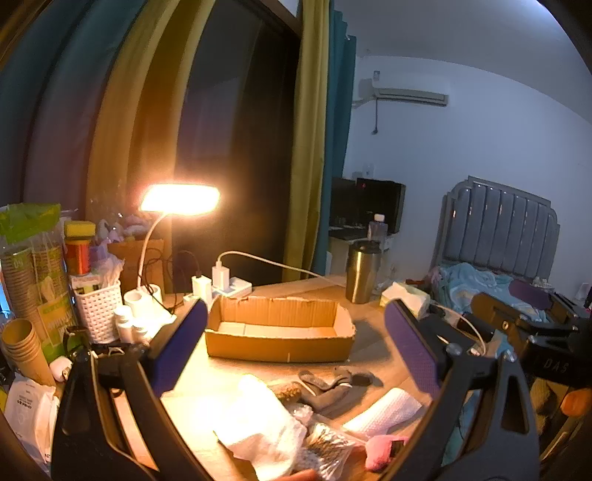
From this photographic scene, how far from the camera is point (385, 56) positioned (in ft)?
5.716

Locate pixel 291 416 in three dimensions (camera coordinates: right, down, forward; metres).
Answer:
(-0.004, 0.212, 0.210)

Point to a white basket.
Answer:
(98, 313)

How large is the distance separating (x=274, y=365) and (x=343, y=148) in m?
1.712

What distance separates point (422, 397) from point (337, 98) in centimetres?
190.6

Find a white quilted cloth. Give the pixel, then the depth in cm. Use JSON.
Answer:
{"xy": [385, 411], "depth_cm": 23.1}

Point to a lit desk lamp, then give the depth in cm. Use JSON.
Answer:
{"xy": [180, 200], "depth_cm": 29.9}

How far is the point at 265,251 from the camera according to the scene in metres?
1.184

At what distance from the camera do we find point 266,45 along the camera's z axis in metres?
1.049

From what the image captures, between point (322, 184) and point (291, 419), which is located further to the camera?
point (322, 184)

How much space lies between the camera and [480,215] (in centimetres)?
160.6

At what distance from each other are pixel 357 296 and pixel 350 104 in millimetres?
1664

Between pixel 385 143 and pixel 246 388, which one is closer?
pixel 246 388

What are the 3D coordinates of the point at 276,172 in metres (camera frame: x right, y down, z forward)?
(-0.094, -0.350, 1.154)

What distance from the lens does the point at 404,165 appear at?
1.979 metres

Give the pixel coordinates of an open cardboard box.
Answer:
[278,335]

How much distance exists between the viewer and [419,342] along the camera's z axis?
2.92 inches

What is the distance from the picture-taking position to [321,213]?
126.6 cm

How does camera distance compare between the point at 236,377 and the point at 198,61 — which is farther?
the point at 198,61

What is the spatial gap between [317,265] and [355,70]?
7.278 feet

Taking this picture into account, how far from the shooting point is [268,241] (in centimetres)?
119.4
